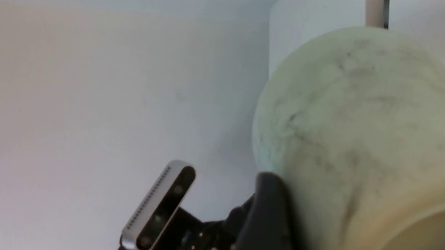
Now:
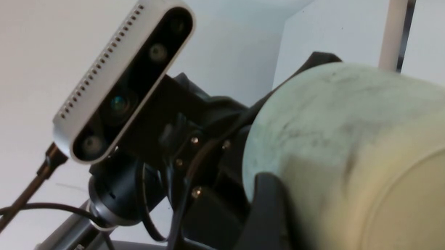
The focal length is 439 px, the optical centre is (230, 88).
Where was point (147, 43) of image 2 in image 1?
moved
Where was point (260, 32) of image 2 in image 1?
[249, 24]
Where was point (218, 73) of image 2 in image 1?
[213, 72]
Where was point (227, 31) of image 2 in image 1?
[215, 29]
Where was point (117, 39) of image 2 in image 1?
moved
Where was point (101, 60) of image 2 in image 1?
moved
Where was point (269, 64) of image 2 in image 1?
[263, 53]
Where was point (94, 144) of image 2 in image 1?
moved
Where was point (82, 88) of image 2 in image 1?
moved
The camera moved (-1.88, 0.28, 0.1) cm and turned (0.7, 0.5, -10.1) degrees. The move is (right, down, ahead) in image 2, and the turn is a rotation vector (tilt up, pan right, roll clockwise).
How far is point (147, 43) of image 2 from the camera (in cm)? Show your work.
Same point in image 1: it moved, so can't triangulate
Depth ~ 21.6 cm
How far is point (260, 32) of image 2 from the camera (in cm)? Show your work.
Same point in image 1: (249, 24)
Lens distortion: small
With the camera's turn undone = (249, 24) rotated by (-0.7, -0.5, 10.1) degrees = (256, 33)
Parallax in x = 256 - 260 = -4 px, too small to triangulate
Depth ~ 154.9 cm
